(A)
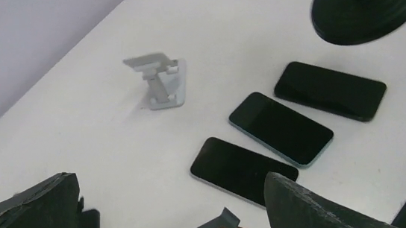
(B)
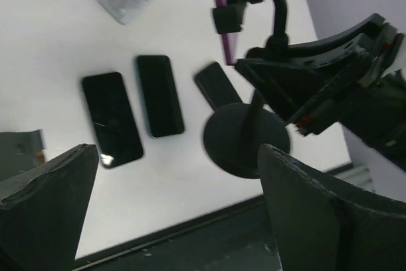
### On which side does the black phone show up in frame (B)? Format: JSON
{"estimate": "left"}

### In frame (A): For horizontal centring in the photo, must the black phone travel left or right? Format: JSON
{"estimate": "left"}

